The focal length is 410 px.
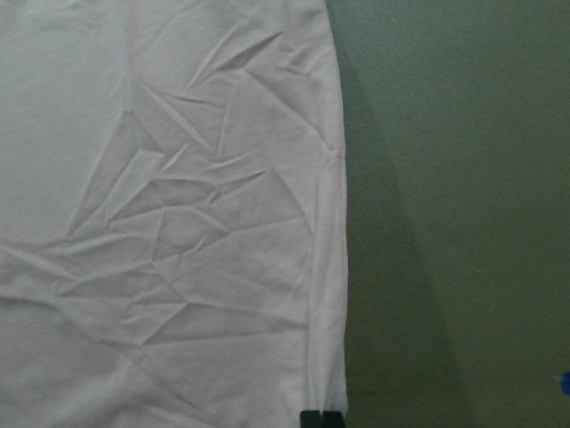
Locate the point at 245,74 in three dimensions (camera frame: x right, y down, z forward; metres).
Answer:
(-0.022, -0.073, 0.219)

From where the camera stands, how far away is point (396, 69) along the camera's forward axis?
211 millimetres

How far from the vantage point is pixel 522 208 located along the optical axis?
198mm

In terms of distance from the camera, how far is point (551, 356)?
0.622 ft

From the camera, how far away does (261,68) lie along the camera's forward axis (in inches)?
8.59

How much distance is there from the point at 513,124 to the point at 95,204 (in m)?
0.218

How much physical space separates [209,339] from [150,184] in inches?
3.39

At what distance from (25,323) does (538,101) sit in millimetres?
286

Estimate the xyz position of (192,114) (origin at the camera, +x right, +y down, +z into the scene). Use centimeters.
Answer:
(-5.0, -5.2, 22.0)

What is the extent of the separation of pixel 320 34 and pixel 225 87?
5.7 cm

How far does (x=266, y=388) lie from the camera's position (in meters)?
0.201

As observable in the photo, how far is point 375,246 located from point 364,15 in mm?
120

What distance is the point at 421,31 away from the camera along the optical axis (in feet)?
0.693

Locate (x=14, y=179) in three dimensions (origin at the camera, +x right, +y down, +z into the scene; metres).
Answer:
(-0.150, -0.018, 0.227)

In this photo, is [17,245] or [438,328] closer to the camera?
[438,328]

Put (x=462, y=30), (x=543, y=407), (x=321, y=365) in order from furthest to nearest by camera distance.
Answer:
1. (x=462, y=30)
2. (x=543, y=407)
3. (x=321, y=365)

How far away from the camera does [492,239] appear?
197 millimetres

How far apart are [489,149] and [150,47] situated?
0.609 feet

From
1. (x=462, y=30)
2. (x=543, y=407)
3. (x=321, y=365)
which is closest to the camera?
(x=321, y=365)

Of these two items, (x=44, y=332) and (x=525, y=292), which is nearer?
(x=525, y=292)

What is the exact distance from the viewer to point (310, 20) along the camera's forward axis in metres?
0.218

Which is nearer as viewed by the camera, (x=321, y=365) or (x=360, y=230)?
(x=321, y=365)

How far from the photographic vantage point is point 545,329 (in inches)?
7.52
